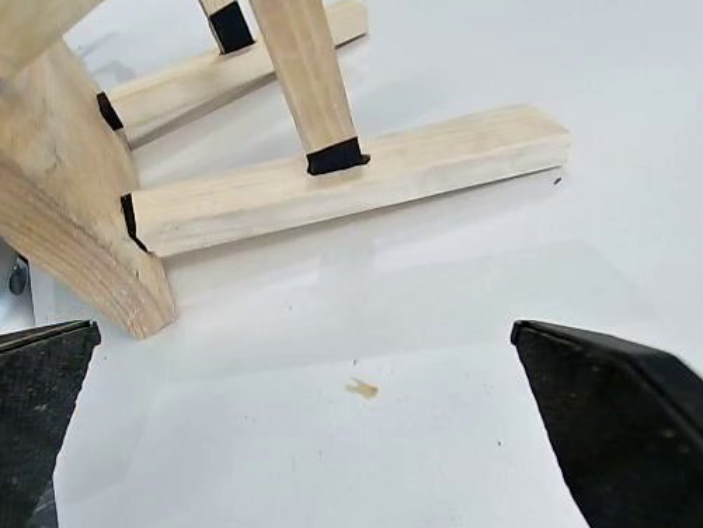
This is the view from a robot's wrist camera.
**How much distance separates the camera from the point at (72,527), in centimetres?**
Approximately 14.6 centimetres.

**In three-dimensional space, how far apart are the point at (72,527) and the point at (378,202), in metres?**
~0.189 metres

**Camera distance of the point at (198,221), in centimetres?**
Depth: 19.3 centimetres.

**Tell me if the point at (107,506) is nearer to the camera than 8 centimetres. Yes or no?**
No.

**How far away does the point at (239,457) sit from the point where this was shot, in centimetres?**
Roughly 15.6 centimetres.

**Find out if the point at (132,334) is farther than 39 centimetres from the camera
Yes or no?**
No.

